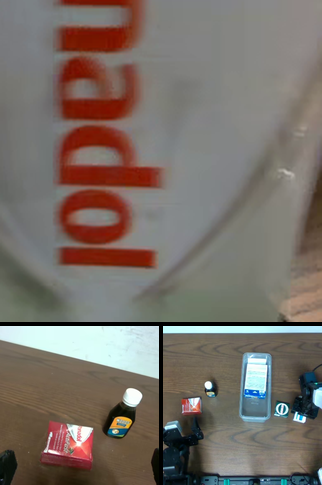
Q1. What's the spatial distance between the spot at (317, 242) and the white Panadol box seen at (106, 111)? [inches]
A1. 2.1

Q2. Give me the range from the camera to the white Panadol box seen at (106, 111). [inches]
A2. 2.7

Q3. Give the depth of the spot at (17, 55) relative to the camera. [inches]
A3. 2.6

